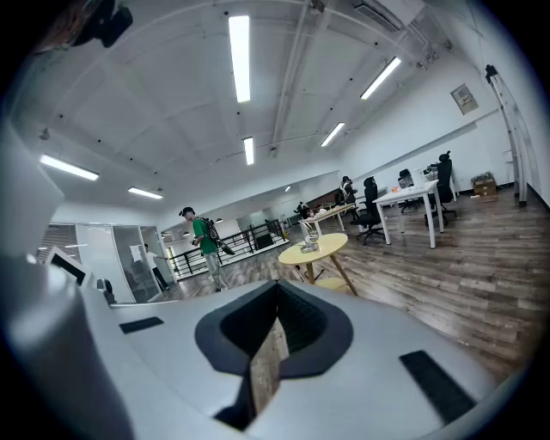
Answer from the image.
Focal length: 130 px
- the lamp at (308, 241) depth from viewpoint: 97.2 centimeters.
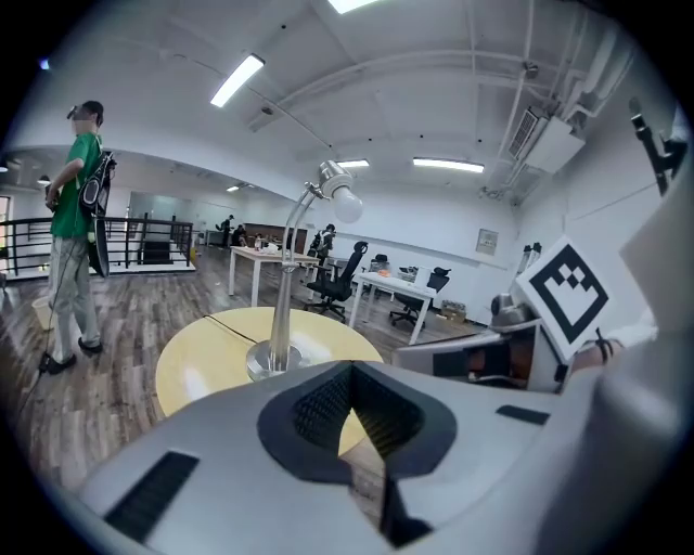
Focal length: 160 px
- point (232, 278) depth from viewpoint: 216.3 centimeters.
